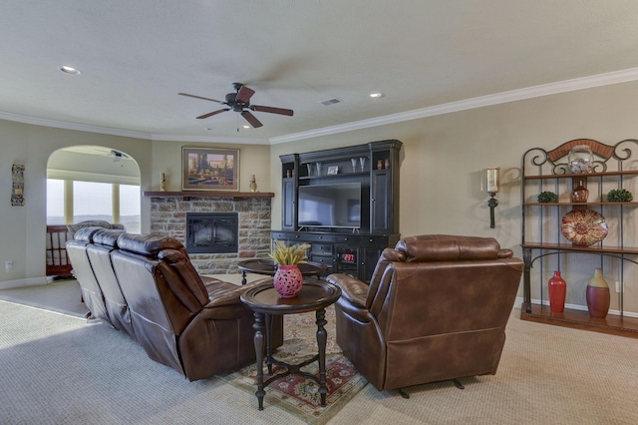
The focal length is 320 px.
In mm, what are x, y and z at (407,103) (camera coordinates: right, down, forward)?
(1215, -1503, 4348)

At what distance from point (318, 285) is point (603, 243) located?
3351 millimetres

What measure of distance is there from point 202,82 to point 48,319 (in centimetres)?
315

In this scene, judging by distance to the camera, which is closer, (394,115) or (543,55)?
(543,55)

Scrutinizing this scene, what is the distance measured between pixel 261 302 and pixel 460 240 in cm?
127

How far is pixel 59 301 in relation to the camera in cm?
417

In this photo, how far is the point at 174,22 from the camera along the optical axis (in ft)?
8.16

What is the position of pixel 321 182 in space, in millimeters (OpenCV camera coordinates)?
(45, -547, 5680)

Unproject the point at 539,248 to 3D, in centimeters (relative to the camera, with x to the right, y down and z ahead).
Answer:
(254, 42, 363)

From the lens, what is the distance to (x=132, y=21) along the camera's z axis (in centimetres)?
247

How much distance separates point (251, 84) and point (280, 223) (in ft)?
10.1

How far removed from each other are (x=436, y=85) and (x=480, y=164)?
1.24 meters

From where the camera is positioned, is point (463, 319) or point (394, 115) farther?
point (394, 115)

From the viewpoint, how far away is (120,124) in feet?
17.8

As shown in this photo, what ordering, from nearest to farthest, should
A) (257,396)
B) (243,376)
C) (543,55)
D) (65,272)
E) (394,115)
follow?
(257,396), (243,376), (543,55), (394,115), (65,272)

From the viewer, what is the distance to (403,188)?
4836 mm

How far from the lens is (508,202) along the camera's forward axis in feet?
13.2

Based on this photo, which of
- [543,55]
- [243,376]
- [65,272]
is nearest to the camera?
[243,376]

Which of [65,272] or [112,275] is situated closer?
[112,275]

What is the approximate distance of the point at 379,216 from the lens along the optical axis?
480 centimetres

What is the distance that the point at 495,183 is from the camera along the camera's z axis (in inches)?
154

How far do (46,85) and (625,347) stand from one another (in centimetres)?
657

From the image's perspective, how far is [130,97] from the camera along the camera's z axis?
413cm
